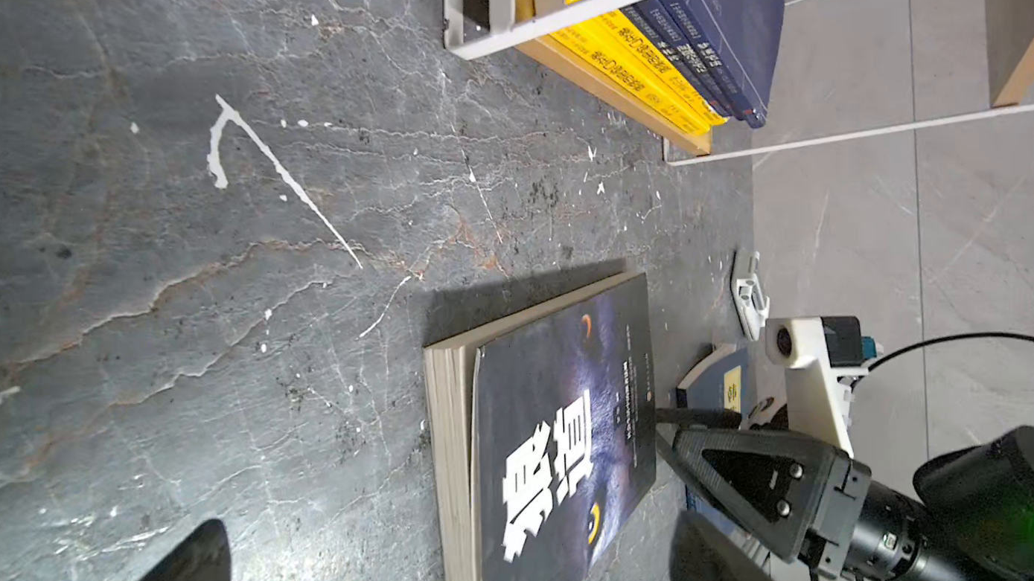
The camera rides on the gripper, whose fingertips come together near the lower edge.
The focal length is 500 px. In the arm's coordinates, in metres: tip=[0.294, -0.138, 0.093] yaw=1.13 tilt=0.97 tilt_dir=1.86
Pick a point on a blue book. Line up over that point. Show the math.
Blue book: pixel (725, 10)
Going straight down, the gripper lands at: (241, 473)
Offset right in the image ≈ 0.181 m
Offset up in the image ≈ 0.182 m
Image right, in the arm's axes = (cos(yaw), sin(yaw)) = (cos(1.13), sin(1.13)) = (0.427, 0.904)
Image up, in the arm's axes = (-sin(yaw), cos(yaw)) = (-0.904, 0.427)
Move = offset right × image right + offset up × image up = 0.181 × (0.427, 0.904) + 0.182 × (-0.904, 0.427) = (-0.087, 0.241) m
Target = tip + move = (0.294, -0.138) + (-0.087, 0.241) = (0.207, 0.103) m
Length of the move = √((-0.087)² + 0.241²) = 0.256 m
Lined up already (within 0.02 m)? 0.256 ≥ 0.02, so no
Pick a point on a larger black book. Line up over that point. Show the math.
Larger black book: pixel (541, 385)
Going straight down, the gripper lands at: (241, 473)
Offset right in the image ≈ 0.134 m
Offset up in the image ≈ 0.016 m
Image right, in the arm's axes = (cos(yaw), sin(yaw)) = (cos(1.13), sin(1.13)) = (0.427, 0.904)
Image up, in the arm's axes = (-sin(yaw), cos(yaw)) = (-0.904, 0.427)
Move = offset right × image right + offset up × image up = 0.134 × (0.427, 0.904) + 0.016 × (-0.904, 0.427) = (0.043, 0.128) m
Target = tip + move = (0.294, -0.138) + (0.043, 0.128) = (0.337, -0.010) m
Length of the move = √(0.043² + 0.128²) = 0.135 m
Lined up already (within 0.02 m)? 0.135 ≥ 0.02, so no
